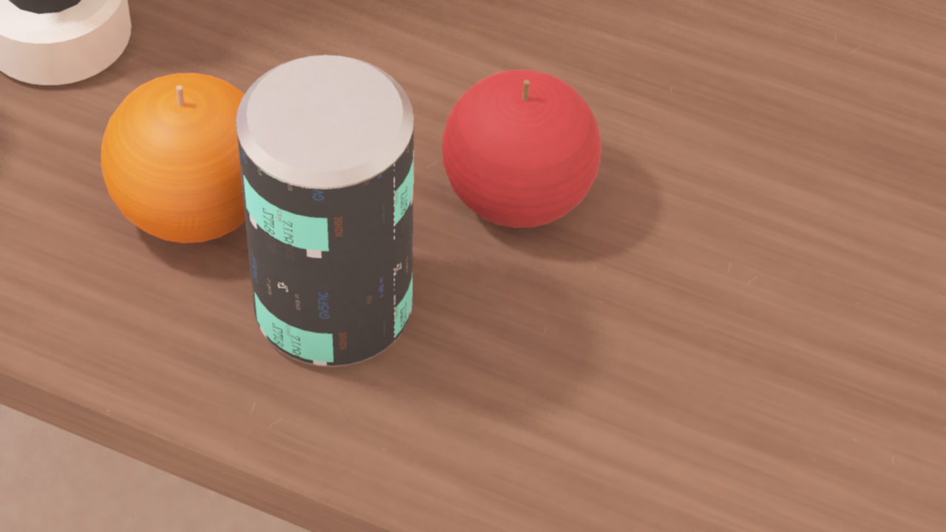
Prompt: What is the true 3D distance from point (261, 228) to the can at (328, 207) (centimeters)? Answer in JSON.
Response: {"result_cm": 3.8}

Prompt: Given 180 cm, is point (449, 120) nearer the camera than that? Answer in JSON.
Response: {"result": true}

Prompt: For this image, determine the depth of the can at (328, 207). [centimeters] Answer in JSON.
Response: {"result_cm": 73.1}

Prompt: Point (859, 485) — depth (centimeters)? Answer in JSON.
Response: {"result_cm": 78.9}

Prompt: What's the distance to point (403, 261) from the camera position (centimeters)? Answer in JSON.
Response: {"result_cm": 78.6}

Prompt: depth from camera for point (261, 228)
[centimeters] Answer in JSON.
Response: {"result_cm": 75.7}

